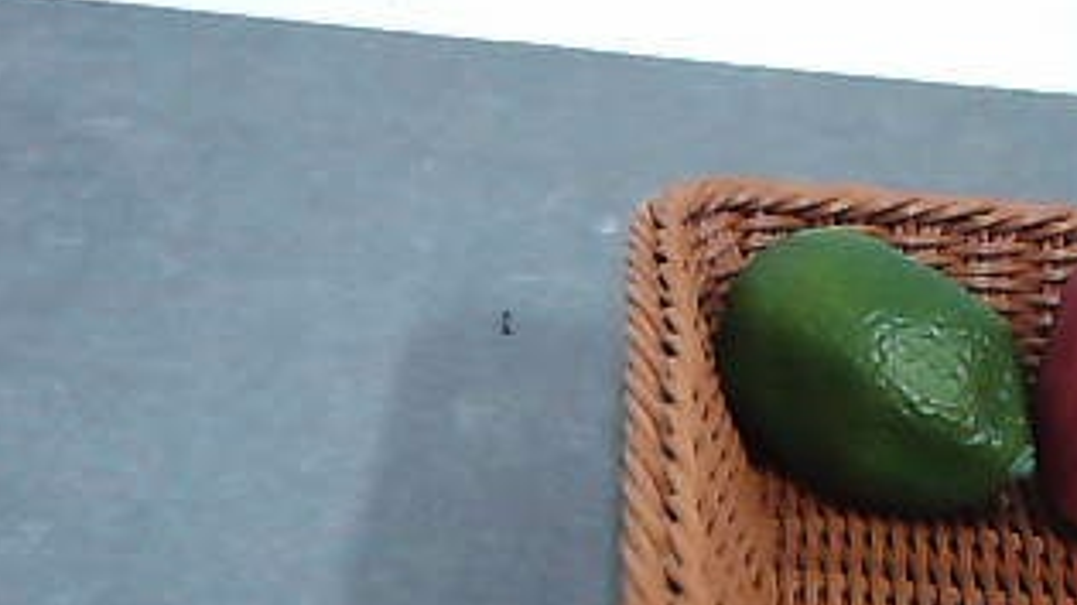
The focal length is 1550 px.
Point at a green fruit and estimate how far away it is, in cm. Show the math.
Location: (870, 374)
Edge pixels: (875, 237), (875, 507)
Size in the image = 507 − 237 = 270 px
Real size ≈ 6.4 cm
Depth = focal length × real size / size in the image = 1550 × 6.4 / 270 = 36.7 cm
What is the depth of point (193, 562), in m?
0.35
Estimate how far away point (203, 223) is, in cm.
50.7
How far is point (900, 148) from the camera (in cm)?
63.8
